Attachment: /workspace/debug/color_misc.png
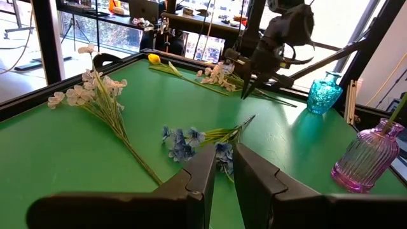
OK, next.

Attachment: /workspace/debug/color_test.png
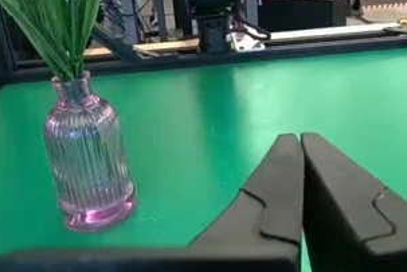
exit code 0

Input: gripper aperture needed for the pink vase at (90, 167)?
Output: I'd say 5.8 cm.
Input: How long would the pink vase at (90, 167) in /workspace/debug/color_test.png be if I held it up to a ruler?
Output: I'd put the pink vase at (90, 167) in /workspace/debug/color_test.png at 12.5 cm.
